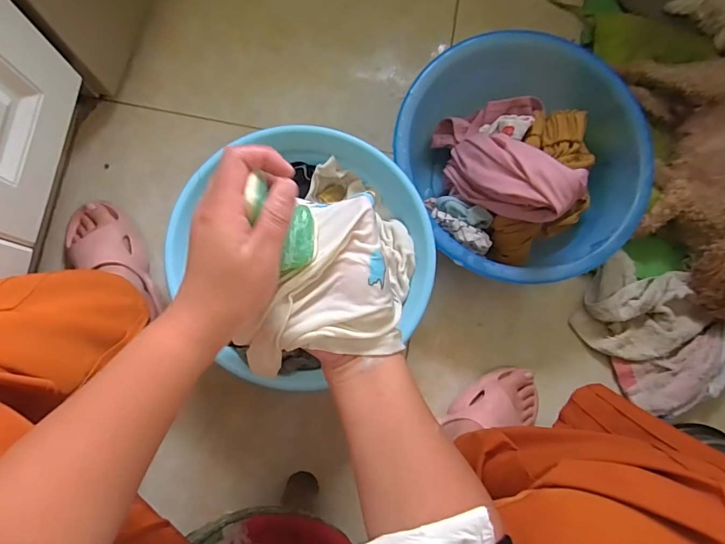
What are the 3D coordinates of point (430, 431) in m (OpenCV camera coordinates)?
(0.048, 0.114, 0.295)

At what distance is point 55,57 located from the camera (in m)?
0.52

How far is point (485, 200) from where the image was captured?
603 millimetres

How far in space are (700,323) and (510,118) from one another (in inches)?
19.04

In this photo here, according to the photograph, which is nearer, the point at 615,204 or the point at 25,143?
the point at 25,143

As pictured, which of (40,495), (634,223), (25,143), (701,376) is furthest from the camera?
(701,376)

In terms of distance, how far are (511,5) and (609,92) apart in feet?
0.94

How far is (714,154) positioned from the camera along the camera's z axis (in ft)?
2.21

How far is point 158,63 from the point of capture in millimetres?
704

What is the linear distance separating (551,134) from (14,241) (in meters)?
0.74

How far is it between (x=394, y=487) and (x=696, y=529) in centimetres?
18.4

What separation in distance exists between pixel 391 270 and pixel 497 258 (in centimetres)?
16.7

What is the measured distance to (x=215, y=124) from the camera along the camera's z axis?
712mm

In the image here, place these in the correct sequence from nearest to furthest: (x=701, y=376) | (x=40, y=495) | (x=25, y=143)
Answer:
(x=40, y=495) < (x=25, y=143) < (x=701, y=376)

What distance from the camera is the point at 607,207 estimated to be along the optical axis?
648mm

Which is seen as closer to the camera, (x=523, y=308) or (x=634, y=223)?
(x=634, y=223)

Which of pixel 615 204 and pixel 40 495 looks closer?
pixel 40 495

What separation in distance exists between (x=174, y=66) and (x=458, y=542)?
2.564ft

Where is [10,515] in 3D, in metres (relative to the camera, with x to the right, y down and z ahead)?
(-0.175, 0.122, 0.200)

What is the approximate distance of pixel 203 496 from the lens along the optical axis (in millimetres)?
614

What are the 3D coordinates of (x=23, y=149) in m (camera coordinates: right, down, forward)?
(-0.412, -0.148, 0.501)

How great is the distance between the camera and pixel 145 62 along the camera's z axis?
69.9 centimetres

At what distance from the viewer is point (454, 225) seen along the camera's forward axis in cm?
60.1
